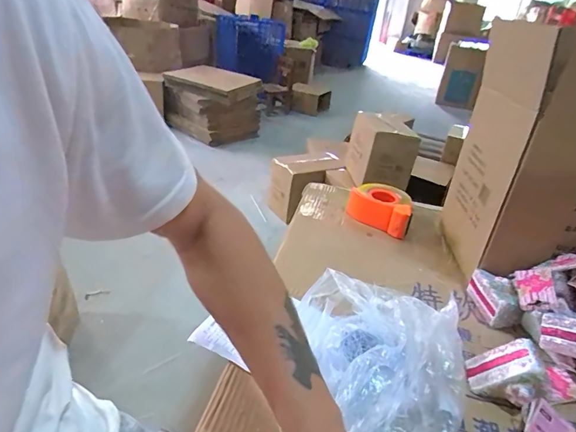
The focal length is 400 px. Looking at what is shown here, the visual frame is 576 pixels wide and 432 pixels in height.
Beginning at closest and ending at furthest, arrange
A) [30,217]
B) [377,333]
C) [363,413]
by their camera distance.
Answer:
[30,217] < [363,413] < [377,333]

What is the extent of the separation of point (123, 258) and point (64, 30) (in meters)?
1.534

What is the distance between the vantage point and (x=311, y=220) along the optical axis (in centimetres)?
83.8

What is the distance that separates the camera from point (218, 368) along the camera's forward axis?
1449mm

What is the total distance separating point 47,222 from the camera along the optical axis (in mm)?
237

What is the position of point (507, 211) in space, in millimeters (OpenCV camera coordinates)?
(399, -9, 711)

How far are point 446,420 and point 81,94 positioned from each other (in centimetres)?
47.5

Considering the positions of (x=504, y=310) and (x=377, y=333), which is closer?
(x=377, y=333)

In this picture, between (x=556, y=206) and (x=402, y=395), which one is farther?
(x=556, y=206)

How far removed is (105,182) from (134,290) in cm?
142.2

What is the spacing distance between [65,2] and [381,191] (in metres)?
0.739

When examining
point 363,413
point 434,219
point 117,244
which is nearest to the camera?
point 363,413

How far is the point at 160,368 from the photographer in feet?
4.802

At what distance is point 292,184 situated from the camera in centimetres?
206.4

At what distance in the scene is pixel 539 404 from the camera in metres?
0.469

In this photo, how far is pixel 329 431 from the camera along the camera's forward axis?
1.105ft

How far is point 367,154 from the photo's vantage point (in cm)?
198.7

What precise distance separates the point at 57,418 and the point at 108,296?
1363mm

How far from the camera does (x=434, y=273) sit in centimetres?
71.5

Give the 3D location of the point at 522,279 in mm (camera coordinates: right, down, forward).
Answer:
(351, 95, 590)

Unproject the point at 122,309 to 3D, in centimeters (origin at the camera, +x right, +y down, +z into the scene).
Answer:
(-64.3, 36.0, 155.7)

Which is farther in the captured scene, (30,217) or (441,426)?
(441,426)

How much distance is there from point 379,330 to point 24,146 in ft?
1.430
